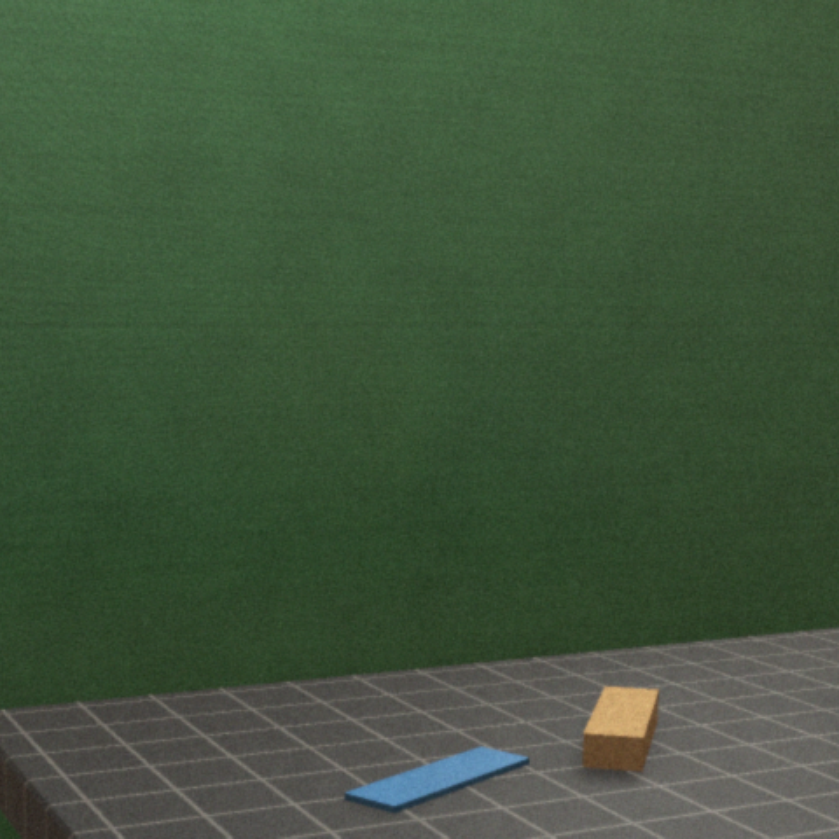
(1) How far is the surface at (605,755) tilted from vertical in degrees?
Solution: 0
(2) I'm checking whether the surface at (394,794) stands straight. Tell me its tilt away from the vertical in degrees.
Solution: 90
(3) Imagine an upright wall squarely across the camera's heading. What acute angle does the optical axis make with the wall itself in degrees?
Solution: 86
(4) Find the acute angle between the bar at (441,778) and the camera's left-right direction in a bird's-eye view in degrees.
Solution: 51
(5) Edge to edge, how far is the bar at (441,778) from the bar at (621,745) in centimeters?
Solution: 2.5
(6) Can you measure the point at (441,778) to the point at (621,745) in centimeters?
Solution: 8.8
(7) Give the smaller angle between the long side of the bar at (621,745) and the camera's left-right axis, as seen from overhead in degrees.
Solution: 78
